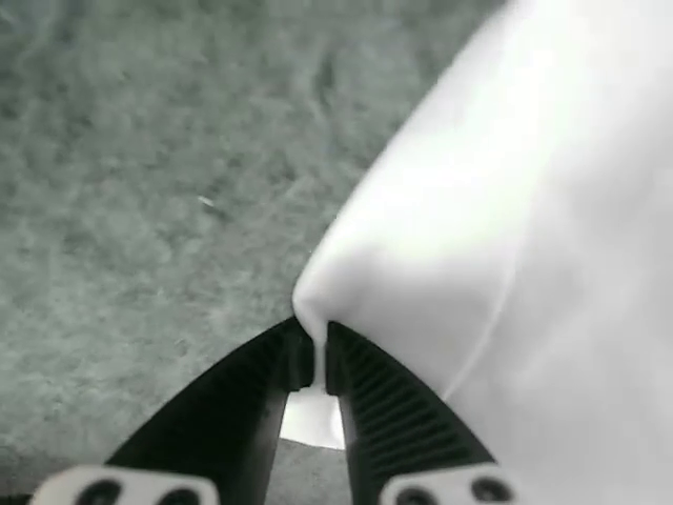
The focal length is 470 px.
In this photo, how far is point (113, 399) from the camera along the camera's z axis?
0.464 ft

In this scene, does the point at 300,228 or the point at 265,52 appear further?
the point at 300,228

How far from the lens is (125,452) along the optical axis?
8.1cm

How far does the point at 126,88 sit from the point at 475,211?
6.9 cm

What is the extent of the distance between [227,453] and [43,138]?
0.07m

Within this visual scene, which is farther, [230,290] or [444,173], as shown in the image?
[230,290]

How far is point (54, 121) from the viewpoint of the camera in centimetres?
9.0

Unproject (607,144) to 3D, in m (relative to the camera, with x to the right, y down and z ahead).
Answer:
(0.047, -0.020, 0.087)

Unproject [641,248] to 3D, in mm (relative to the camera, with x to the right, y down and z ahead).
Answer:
(61, -1, 99)

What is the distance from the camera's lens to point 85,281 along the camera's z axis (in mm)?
114

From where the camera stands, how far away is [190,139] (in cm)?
9.0

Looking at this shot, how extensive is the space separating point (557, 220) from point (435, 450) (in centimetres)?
5.2

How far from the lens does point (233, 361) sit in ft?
0.35

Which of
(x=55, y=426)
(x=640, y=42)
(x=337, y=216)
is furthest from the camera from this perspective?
(x=55, y=426)

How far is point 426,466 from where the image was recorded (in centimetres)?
8.3

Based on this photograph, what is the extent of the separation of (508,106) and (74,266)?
0.10 metres

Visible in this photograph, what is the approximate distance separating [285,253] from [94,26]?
0.05m

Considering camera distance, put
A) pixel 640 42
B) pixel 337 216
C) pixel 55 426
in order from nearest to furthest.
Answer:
1. pixel 640 42
2. pixel 337 216
3. pixel 55 426

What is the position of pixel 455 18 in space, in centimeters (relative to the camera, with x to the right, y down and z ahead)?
(1.7, -3.7, 7.4)

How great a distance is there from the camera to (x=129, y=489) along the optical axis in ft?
0.23

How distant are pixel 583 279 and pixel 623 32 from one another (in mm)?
52

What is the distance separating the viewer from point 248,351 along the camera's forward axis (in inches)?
4.32

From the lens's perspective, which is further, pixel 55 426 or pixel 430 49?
pixel 55 426
